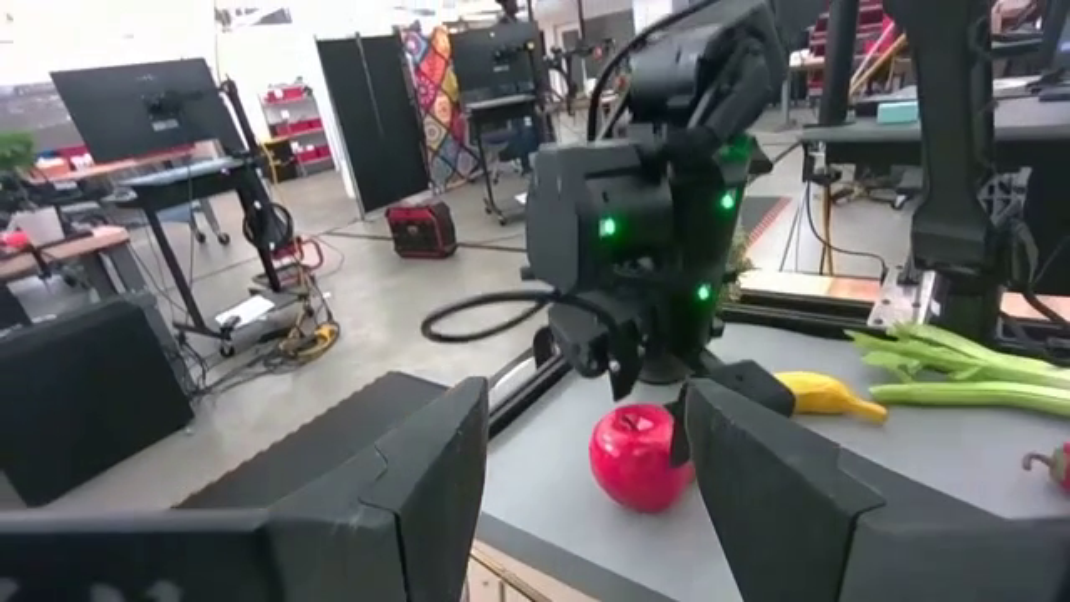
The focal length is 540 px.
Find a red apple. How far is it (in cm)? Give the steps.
Pixel: (641, 479)
Edge pixels: (617, 408), (660, 511)
Apparent size = √((660 − 617)² + (511 − 408)²) = 112 px
Physical size ≈ 8.4 cm
Depth = focal length × physical size ÷ apparent size = 540 × 8.4 ÷ 112 = 40.5 cm
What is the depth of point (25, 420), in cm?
184.3
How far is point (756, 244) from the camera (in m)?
3.001
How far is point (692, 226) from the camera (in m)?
0.311
